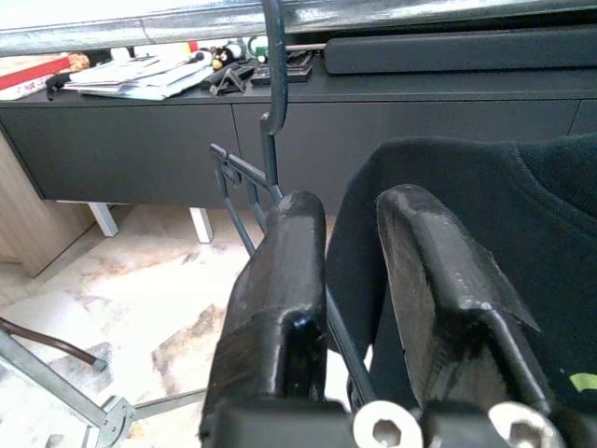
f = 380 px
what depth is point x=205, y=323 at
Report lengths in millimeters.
The camera is 1065 millimeters from point x=205, y=323.

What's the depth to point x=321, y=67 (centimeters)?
About 105.5 centimeters from the camera.

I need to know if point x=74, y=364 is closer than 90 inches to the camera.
yes

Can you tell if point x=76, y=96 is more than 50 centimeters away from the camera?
yes

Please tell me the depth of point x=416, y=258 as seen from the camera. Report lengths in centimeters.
That's 7.1 centimeters.

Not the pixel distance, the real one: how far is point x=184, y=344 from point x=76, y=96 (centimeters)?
Around 75.4 centimeters.

